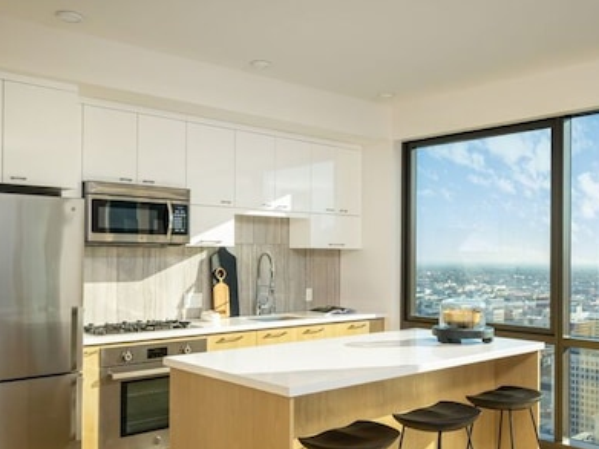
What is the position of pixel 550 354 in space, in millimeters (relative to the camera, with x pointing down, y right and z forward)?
(927, 1790, 4457)

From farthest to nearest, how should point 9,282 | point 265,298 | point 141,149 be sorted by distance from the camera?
1. point 265,298
2. point 141,149
3. point 9,282

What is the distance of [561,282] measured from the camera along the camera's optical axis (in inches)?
174

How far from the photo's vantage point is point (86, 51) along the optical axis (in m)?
3.91

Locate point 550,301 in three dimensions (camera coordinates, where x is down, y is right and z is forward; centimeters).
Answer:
(55, 180, 450)

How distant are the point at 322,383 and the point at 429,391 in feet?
3.60

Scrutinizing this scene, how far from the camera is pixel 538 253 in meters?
4.61

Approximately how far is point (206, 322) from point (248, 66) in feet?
5.98

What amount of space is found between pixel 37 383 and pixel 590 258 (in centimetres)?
355

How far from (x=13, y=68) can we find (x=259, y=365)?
2.16m

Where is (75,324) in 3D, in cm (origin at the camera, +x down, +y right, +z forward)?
(56, -125, 372)

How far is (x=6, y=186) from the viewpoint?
12.4 ft

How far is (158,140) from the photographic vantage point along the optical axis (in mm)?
4517

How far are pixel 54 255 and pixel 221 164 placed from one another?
1545 millimetres

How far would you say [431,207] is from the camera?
17.9ft

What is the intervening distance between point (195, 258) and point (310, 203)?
106 centimetres

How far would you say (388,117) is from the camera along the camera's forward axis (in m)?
5.58

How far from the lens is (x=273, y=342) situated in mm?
4665

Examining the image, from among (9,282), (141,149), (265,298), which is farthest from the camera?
(265,298)

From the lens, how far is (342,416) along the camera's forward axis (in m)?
2.87

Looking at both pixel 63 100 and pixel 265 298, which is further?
pixel 265 298

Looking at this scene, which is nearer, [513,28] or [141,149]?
[513,28]
